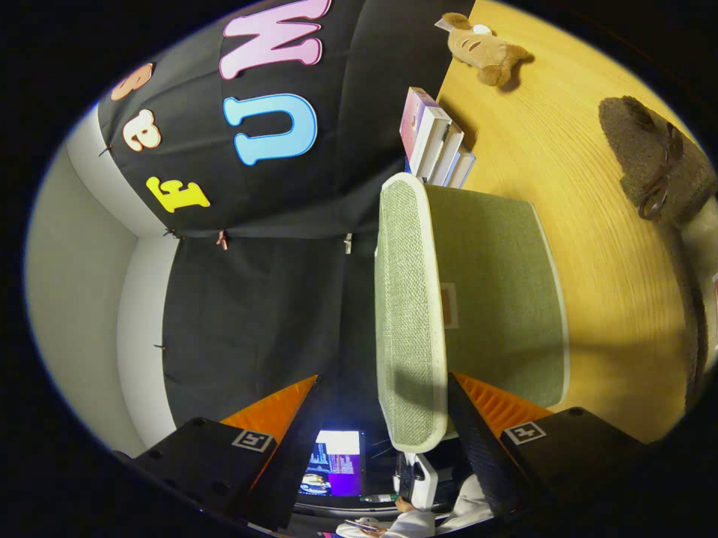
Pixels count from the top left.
[request] Which is farther from the spot the photo was taken from, the point at (351,174) or the box at (498,299)?
[reply] The point at (351,174)
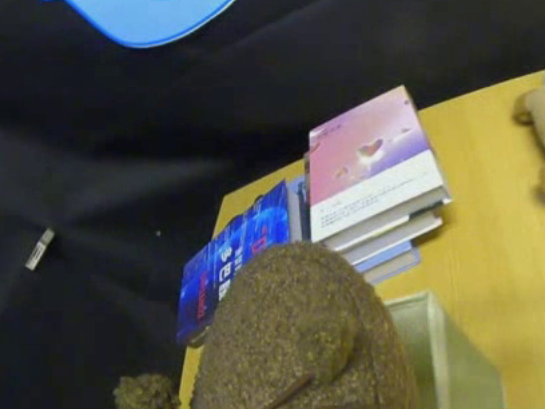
[request] Which is farther from the spot the photo was taken from, the point at (23,349) or the stacked books at (372,182)?
[reply] The point at (23,349)
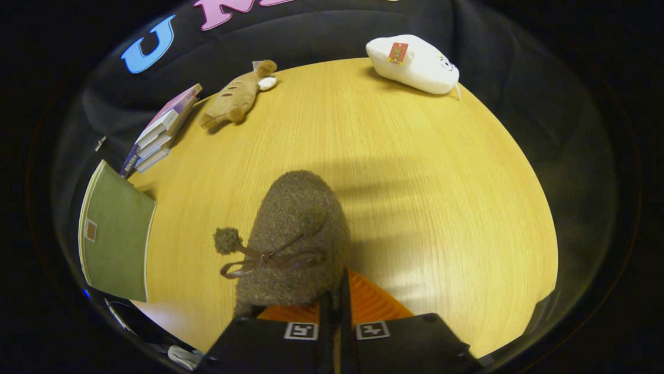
[request] Which is farther from the spot the photo was taken from, the tan plush fish at (236,97) or the round wooden table at (425,171)?
[reply] The tan plush fish
